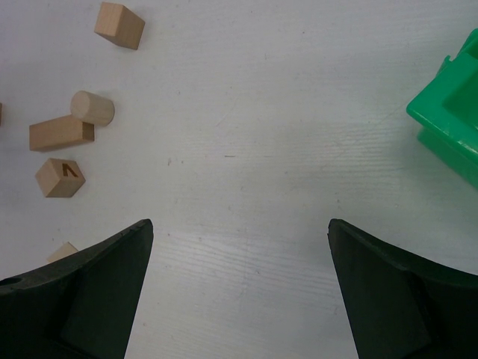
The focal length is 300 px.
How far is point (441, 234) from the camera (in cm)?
18.7
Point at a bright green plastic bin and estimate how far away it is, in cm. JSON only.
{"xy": [445, 108], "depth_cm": 12.6}
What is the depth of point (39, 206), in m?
0.352
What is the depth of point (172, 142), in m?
0.277
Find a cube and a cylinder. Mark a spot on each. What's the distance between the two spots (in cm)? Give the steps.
Cube: at (118, 24), depth ≈ 27.5 cm
Cylinder: at (90, 108), depth ≈ 28.8 cm
Gap across the image ≈ 8.3 cm
Depth gap = 28.8 - 27.5 = 1.3 cm
Total distance = √(gap across the image² + depth gap²) = √(8.3² + 1.3²) = 8.4 cm
